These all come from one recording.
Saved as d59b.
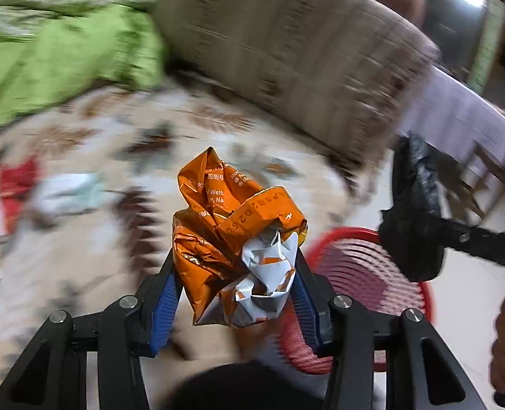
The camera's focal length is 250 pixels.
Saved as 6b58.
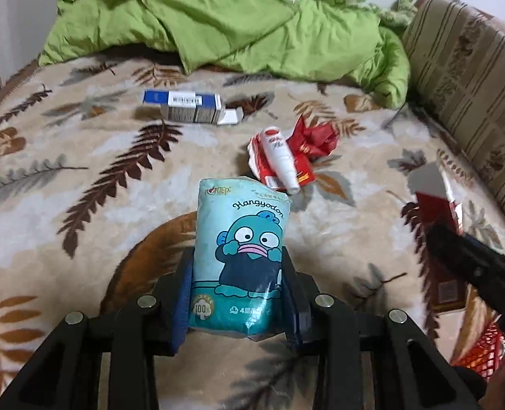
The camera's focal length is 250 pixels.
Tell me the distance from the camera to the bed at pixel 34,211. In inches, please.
7.4
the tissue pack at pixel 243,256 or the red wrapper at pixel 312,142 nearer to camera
tissue pack
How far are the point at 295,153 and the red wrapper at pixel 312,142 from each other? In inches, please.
1.4
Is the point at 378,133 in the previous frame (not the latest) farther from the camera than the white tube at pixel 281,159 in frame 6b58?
Yes.
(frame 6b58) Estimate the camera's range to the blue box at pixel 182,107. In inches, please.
12.2
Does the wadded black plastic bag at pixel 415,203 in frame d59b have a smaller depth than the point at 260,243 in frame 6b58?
No.
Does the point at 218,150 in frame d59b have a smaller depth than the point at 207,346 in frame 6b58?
No.
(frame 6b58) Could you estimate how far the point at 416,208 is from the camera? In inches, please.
12.4
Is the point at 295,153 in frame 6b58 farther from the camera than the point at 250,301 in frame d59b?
Yes.
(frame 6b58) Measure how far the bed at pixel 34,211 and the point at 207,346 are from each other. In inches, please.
8.6
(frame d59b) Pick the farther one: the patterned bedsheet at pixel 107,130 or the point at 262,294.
patterned bedsheet at pixel 107,130
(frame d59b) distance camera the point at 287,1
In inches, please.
15.6
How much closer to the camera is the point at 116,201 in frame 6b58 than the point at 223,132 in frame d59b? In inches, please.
9.8
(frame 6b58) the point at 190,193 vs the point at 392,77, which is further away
point at 392,77
